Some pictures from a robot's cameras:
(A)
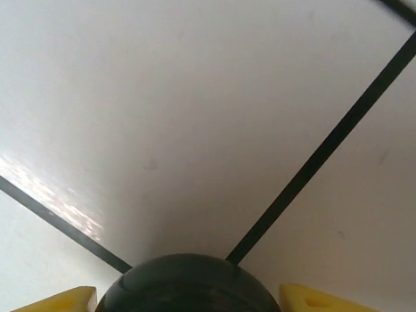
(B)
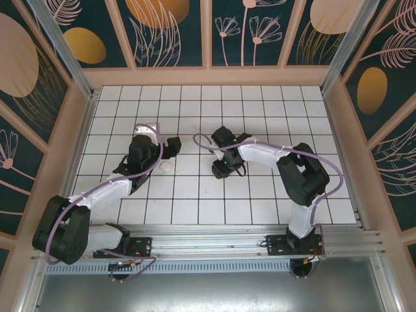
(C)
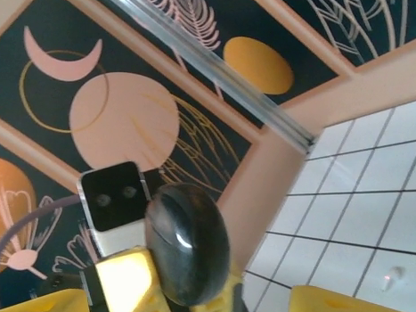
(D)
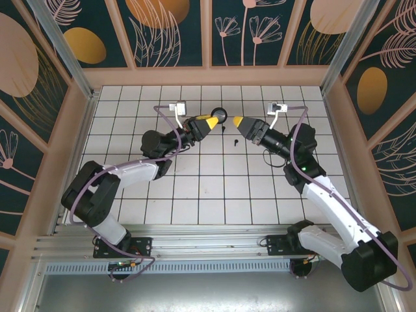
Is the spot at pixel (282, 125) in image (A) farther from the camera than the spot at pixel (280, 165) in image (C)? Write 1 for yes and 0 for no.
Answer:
0
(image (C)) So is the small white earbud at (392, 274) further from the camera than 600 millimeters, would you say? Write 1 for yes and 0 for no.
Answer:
0
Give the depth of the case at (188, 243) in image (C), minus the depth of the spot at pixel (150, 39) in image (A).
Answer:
33 millimeters
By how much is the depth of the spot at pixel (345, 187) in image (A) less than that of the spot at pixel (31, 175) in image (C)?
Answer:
619 millimeters
